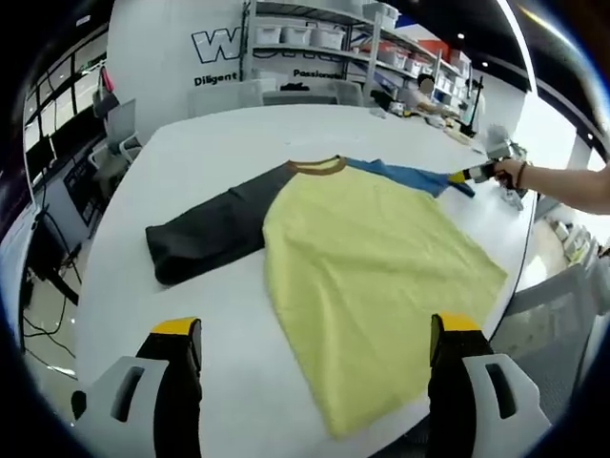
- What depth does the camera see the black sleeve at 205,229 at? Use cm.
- About 26.0 cm.
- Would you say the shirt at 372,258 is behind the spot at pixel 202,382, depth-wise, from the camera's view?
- Yes.
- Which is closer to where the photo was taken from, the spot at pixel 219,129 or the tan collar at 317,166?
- The tan collar at 317,166.
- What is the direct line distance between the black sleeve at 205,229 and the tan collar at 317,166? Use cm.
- About 25.8 cm.
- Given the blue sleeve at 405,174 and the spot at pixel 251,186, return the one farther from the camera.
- The blue sleeve at 405,174.
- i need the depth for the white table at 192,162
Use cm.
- About 41.1 cm.
